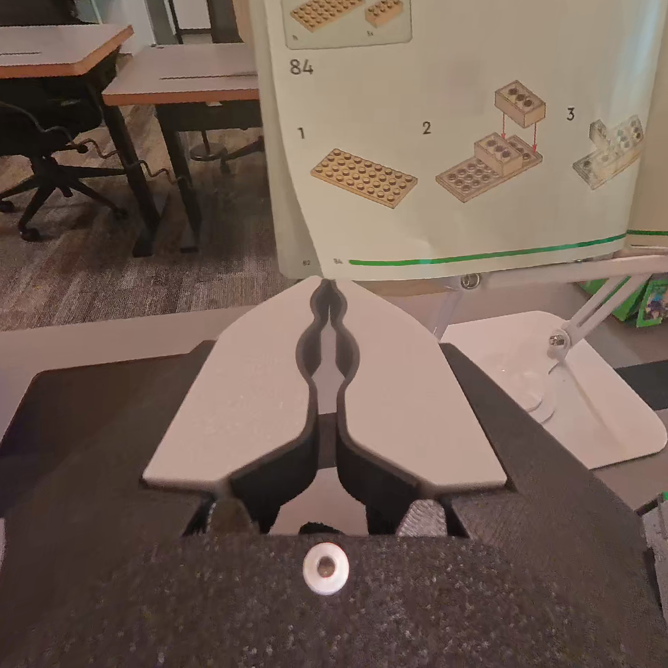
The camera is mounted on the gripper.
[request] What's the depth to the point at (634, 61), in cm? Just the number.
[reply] 16.7
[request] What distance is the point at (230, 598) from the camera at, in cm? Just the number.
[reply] 4.8
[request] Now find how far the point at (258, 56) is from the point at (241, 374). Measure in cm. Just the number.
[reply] 14.9
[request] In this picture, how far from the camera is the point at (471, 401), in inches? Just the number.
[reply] 3.2
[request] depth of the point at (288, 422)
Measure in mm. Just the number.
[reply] 75
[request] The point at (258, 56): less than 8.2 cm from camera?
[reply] no
